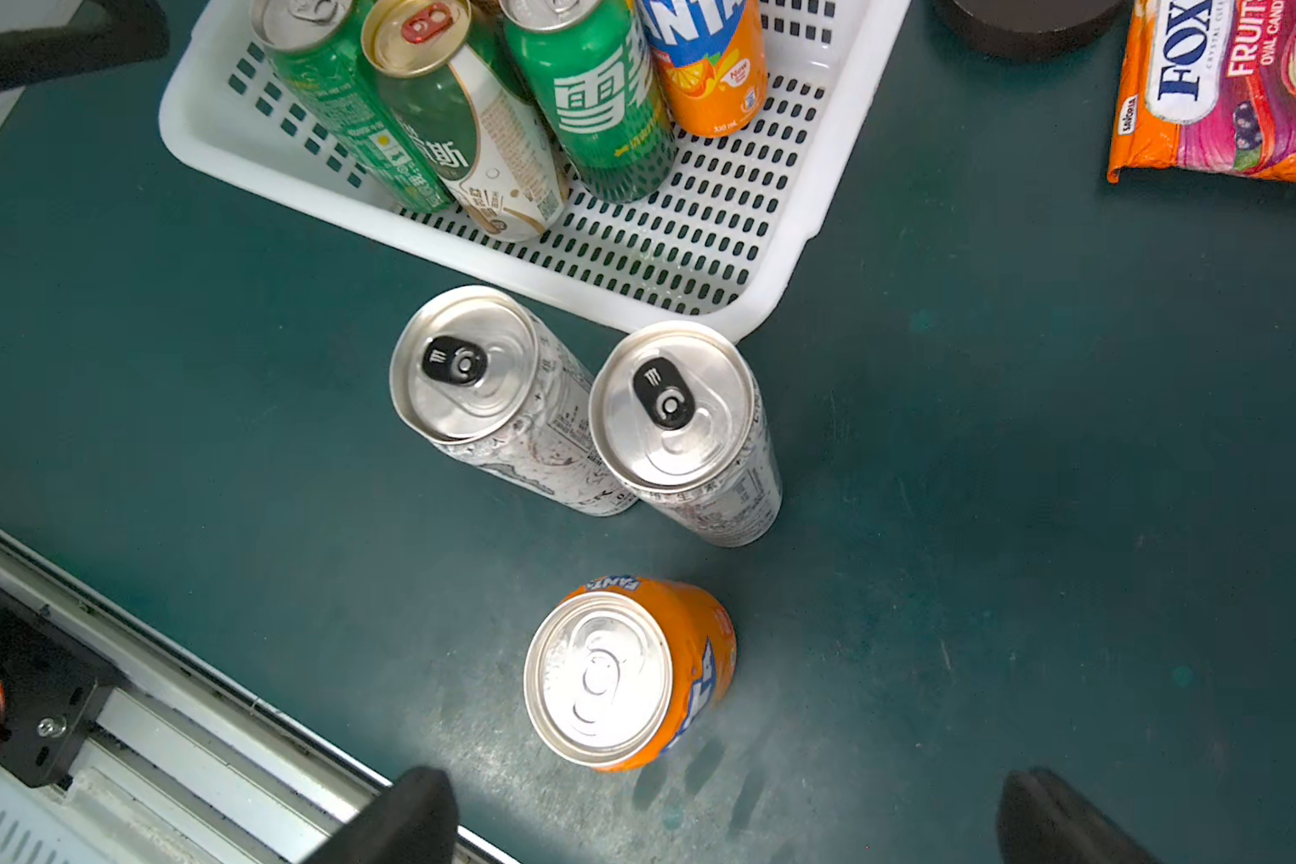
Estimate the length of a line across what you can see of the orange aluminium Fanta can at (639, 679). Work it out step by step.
Real span: about 6.1 cm
Edges: (564, 601), (686, 729)
Span in the image = sqrt((686 - 564)^2 + (729 - 601)^2) = 177 px
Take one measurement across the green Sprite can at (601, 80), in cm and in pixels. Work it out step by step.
Real span: about 6.1 cm
Edges: (537, 100), (651, 66)
Span in the image = sqrt((651 - 537)^2 + (100 - 66)^2) = 119 px
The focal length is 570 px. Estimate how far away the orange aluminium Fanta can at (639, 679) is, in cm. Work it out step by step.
Distance from the camera = focal length * real span / span in the image = 570 * 6.1 / 177 = 19.6 cm
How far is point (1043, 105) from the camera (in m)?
0.354
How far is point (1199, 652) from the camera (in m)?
0.280
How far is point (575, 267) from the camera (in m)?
0.373
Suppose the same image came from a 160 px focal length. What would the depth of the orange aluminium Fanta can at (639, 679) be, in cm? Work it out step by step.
Distance from the camera = focal length * real span / span in the image = 160 * 6.1 / 177 = 5.5 cm
